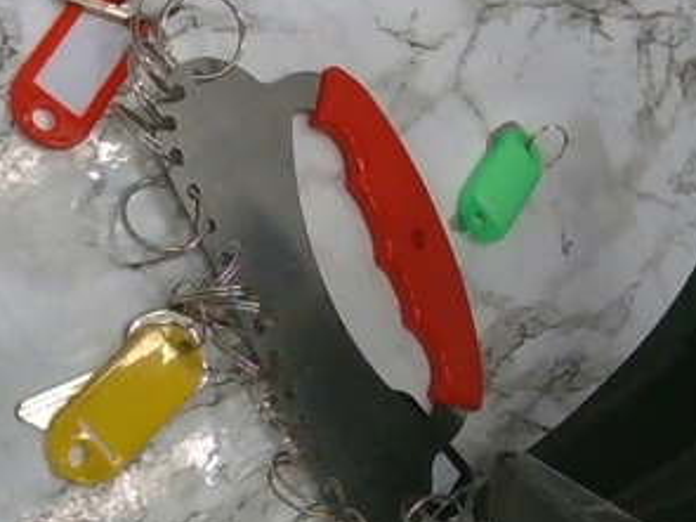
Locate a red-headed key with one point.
(x=71, y=64)
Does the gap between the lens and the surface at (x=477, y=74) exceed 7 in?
Yes.
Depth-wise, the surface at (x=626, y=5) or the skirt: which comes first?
Not in the image.
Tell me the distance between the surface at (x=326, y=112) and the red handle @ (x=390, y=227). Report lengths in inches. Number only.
1.6
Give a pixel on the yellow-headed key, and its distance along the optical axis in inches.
(x=126, y=431), 8.8 in
